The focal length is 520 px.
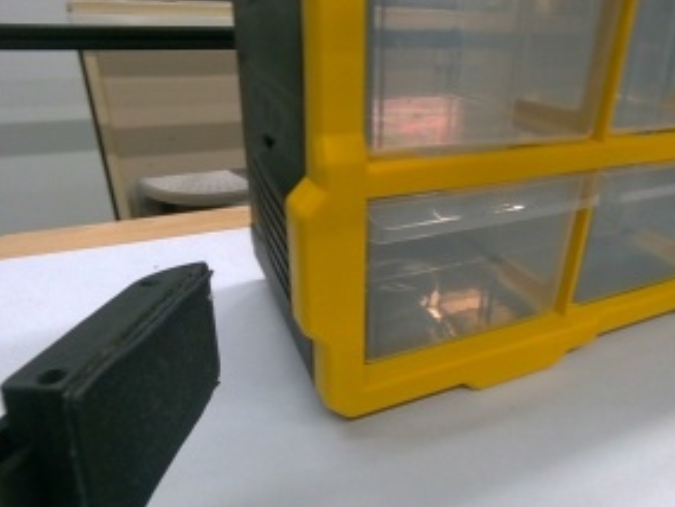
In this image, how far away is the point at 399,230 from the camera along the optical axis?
0.628ft

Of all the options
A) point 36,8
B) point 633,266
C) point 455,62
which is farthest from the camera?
point 36,8

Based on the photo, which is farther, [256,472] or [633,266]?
[633,266]

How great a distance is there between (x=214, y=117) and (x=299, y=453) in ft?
4.190

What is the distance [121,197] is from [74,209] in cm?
10.9

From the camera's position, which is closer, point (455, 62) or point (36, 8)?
point (455, 62)

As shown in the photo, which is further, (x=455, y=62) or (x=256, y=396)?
(x=256, y=396)

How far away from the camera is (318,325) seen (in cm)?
20.0

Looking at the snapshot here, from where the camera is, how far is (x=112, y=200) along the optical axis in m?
1.368

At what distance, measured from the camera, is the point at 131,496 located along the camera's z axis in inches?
2.83

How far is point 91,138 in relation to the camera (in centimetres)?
127.3

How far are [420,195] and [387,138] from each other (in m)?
0.026

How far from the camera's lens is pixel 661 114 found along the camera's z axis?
0.236 metres

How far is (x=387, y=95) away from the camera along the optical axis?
18.0 centimetres

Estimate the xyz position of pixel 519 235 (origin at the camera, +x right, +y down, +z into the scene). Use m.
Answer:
(0.087, -0.009, 0.236)

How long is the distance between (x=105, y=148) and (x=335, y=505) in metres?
1.292

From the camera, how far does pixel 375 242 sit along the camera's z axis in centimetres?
20.5

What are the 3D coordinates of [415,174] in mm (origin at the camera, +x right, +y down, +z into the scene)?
(30, -30, 191)

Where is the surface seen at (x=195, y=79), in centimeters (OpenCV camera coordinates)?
(-35.0, -43.5, 133.0)

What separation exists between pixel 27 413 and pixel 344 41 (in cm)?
13.4

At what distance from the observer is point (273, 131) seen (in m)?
0.227

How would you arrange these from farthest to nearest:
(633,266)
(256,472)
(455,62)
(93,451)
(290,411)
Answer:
(633,266) > (290,411) > (256,472) > (455,62) > (93,451)

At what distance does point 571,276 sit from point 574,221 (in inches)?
1.21
